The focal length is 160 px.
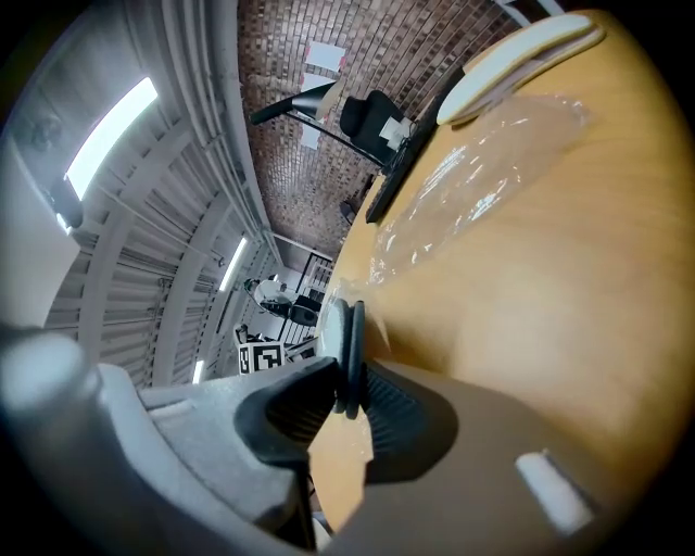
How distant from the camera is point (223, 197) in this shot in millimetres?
2387

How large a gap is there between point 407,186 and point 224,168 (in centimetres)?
295.1

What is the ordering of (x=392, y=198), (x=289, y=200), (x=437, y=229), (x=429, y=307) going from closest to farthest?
(x=429, y=307), (x=437, y=229), (x=392, y=198), (x=289, y=200)

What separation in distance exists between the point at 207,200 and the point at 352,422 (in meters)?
3.609

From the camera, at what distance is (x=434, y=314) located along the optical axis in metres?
0.127

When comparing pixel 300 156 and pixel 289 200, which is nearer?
pixel 300 156

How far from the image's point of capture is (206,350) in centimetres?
336.6

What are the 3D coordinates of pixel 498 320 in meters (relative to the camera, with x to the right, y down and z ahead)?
(0.088, 0.025, 0.075)

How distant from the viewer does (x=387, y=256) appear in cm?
25.7

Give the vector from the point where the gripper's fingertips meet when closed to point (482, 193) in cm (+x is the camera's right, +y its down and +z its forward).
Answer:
(12.4, -12.8, 0.6)

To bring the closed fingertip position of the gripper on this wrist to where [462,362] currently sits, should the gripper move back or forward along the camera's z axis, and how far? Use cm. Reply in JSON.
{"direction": "back", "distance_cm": 2.0}

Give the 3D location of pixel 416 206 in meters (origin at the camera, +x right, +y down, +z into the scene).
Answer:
(0.098, -0.106, 0.221)

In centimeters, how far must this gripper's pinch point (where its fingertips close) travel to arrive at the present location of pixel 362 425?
11.5

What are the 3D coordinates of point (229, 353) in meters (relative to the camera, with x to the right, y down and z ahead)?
(-3.832, 2.386, 4.245)

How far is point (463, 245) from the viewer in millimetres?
122

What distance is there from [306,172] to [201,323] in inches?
171.45

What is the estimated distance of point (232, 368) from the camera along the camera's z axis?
165.61 inches

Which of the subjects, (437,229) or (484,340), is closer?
(484,340)

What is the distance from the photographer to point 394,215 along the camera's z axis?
11.72 inches

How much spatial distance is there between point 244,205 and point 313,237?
1823 mm

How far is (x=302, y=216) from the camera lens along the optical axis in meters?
3.344

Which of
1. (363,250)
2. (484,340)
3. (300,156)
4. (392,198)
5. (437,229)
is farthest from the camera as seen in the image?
(300,156)

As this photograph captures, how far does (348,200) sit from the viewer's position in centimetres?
243.0

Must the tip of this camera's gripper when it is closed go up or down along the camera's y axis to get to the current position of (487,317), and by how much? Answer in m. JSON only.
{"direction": "up", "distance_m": 0.029}

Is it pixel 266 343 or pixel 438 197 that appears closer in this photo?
pixel 438 197

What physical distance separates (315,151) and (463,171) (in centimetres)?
219.4

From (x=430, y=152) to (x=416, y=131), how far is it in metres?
0.069
